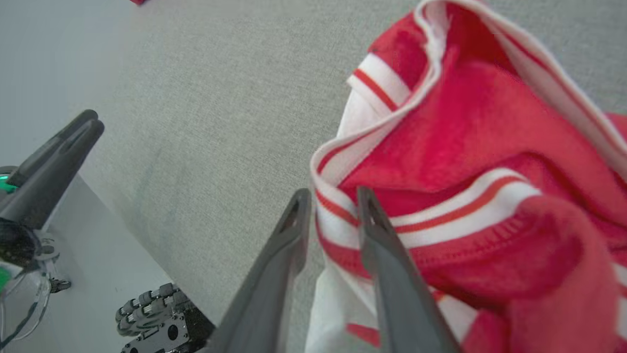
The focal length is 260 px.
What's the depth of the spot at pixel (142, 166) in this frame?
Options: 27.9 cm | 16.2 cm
27.9 cm
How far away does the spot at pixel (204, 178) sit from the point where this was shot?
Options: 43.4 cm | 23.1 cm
23.1 cm
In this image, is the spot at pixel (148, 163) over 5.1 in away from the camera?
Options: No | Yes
Yes
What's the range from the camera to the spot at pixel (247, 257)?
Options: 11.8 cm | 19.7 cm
19.7 cm
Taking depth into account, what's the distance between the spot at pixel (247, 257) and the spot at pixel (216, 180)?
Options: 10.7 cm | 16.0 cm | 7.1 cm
7.1 cm
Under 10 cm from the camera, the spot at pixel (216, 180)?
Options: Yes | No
No
